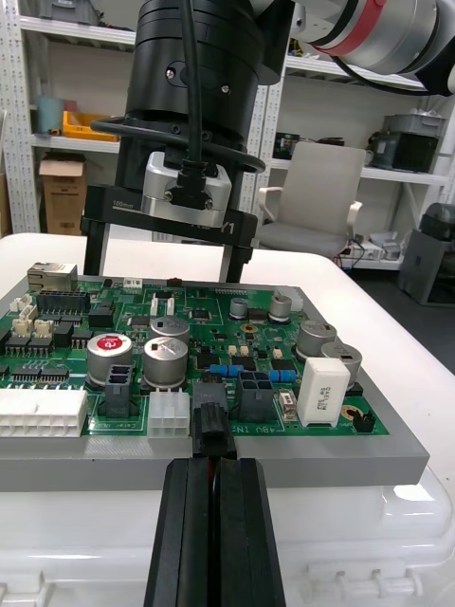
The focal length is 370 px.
**Question:** How far does the camera sit from the harness plug at (210, 432)? Reply in plain English. If it isn't there, say none.
**Answer:** It's about 0.109 metres away.

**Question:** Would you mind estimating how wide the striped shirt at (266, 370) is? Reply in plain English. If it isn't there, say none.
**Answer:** none

**Question:** In this image, is the white header at (170, 414) narrower than 0.03 metres? If it isn't there, say none.
**Answer:** yes

